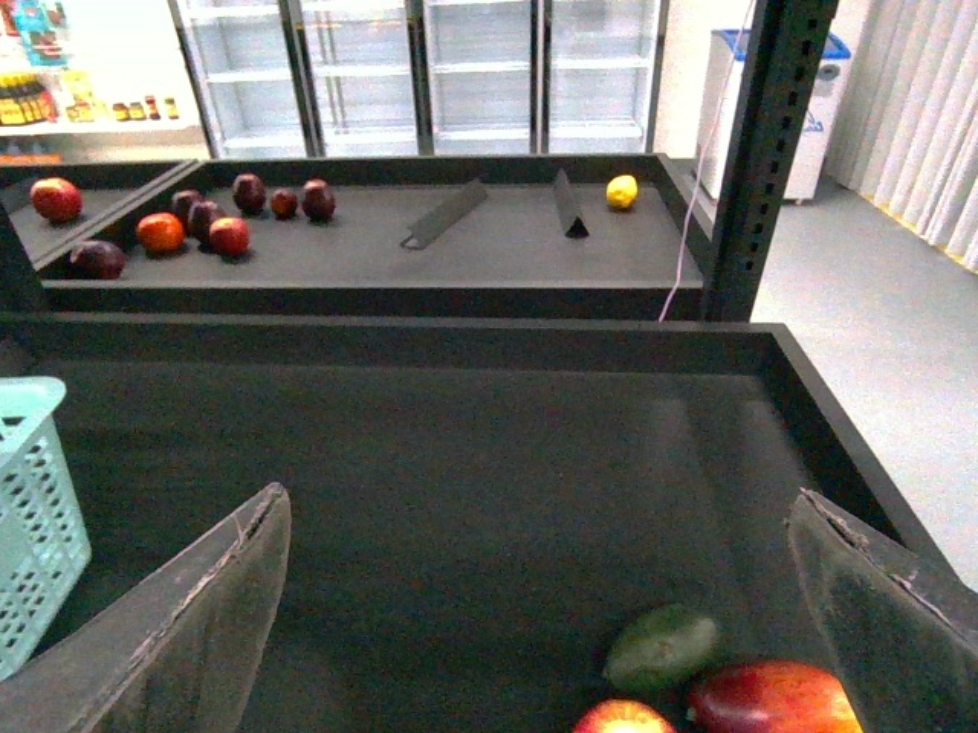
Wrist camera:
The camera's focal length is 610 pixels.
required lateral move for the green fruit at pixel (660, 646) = right
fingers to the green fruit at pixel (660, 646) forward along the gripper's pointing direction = 219mm
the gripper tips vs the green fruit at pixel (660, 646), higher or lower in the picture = higher
